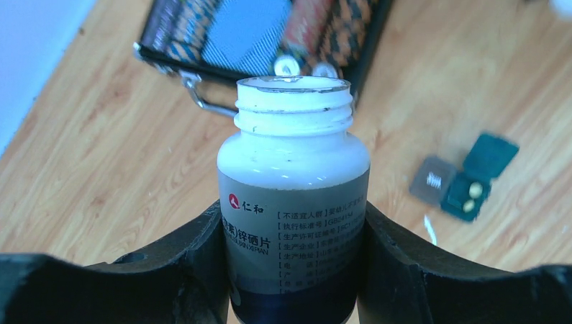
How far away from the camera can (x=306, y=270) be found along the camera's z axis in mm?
92

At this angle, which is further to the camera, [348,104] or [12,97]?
[12,97]

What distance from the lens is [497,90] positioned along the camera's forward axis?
27.0 cm

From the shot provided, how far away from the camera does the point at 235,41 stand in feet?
1.170

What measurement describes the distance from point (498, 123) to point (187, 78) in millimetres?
326

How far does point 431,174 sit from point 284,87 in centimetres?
21.7

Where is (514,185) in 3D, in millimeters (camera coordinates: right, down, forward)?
(196, 20, 257)

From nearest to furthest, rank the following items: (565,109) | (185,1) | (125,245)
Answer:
(565,109)
(185,1)
(125,245)

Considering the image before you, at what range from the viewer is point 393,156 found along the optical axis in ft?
0.984

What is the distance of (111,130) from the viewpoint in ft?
1.511

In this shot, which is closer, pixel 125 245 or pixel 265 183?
pixel 265 183

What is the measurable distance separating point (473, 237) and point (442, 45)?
0.599ft

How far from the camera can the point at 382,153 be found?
1.000ft

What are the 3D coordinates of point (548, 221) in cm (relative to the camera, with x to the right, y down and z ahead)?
(21.6, 4.9, 24.5)

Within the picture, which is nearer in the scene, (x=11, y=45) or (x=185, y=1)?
(x=185, y=1)

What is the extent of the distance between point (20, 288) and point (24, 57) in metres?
0.648

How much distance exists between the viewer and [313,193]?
0.084m

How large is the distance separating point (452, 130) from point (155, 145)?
359mm

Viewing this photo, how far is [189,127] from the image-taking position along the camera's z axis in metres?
0.404

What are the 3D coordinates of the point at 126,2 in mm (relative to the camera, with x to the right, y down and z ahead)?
(-243, -243, 481)

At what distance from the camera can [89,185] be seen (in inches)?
18.33

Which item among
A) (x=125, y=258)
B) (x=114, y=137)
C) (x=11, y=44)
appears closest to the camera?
(x=125, y=258)

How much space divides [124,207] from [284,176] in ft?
1.373
